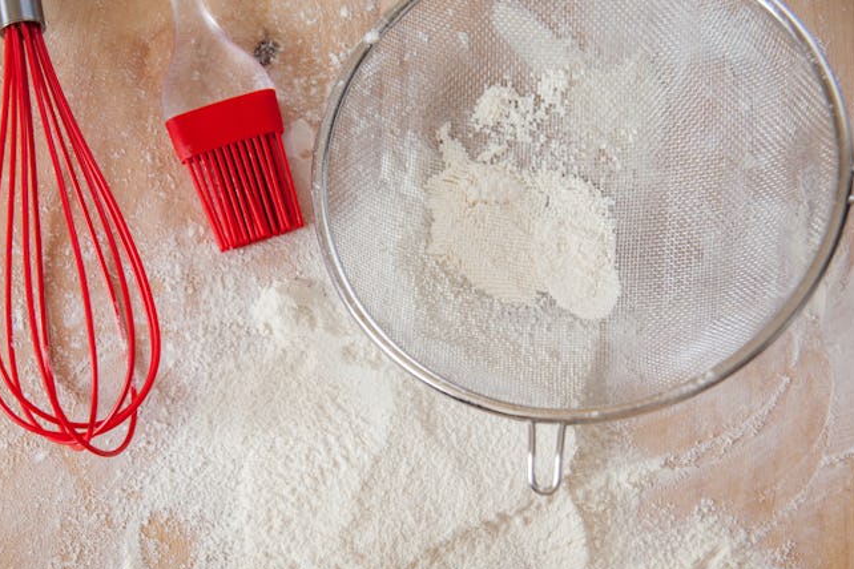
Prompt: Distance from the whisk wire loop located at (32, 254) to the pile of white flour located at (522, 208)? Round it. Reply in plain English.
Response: Around 0.19 meters.

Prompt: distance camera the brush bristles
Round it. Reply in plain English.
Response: I'd say 0.54 meters.

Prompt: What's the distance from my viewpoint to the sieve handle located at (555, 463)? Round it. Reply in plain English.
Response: 0.52 meters from the camera.

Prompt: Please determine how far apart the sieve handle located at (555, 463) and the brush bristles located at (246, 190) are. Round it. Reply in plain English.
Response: Just about 0.15 meters.

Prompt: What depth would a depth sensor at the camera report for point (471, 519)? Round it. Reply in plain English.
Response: Roughly 0.53 meters from the viewpoint.

